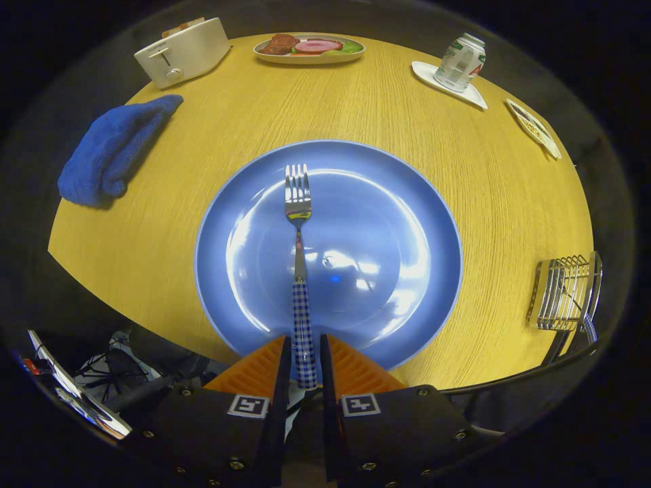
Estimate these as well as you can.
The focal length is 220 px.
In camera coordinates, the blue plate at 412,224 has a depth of 0.184 m.
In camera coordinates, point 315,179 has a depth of 0.188 m.
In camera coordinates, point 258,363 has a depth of 0.098 m.
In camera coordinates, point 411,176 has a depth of 0.174 m.
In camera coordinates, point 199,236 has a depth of 0.148 m.
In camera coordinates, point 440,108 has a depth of 0.233 m.
